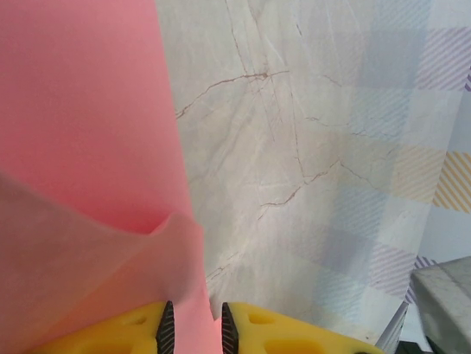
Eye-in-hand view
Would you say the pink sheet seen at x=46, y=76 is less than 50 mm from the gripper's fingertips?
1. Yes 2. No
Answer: 2. No
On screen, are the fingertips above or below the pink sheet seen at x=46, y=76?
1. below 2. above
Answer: 1. below
